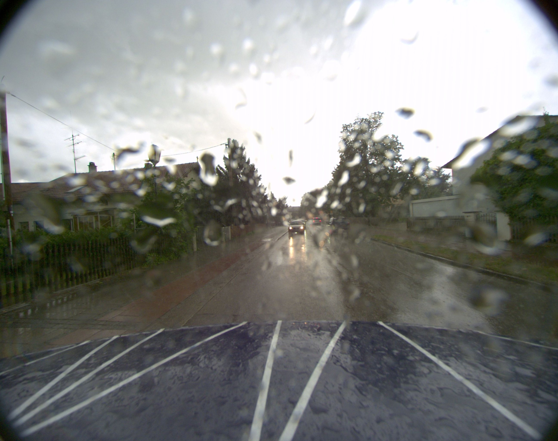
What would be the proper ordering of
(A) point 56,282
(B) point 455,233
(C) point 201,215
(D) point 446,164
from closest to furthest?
(A) point 56,282 < (B) point 455,233 < (C) point 201,215 < (D) point 446,164

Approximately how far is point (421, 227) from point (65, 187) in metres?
29.3

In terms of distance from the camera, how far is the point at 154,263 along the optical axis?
22.1 feet

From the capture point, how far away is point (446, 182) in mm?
55435

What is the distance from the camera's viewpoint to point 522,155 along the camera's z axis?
760 cm

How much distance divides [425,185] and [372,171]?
7.05m

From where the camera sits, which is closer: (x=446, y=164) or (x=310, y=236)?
(x=310, y=236)

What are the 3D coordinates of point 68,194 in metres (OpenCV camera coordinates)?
(-16.12, -2.12, 14.90)

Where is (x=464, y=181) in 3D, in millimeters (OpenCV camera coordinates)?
(21629, -4803, 22988)

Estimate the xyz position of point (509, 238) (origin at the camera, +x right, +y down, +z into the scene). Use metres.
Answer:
(9.55, 0.64, 8.16)

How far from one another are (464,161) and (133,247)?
1262 inches

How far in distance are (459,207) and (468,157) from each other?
8.42 m

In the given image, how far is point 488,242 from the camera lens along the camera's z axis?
8.92 metres

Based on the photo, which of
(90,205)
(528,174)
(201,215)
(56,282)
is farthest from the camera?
(90,205)

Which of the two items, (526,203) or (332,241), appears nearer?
(526,203)

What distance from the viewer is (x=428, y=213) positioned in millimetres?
21296

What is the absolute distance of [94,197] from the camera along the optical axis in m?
14.8

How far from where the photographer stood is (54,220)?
15926 mm

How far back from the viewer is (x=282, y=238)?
16790 millimetres

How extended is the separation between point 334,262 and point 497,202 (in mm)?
7862

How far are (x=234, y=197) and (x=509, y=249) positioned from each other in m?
15.4

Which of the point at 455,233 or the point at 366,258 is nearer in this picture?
the point at 366,258

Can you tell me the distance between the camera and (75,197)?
14965mm
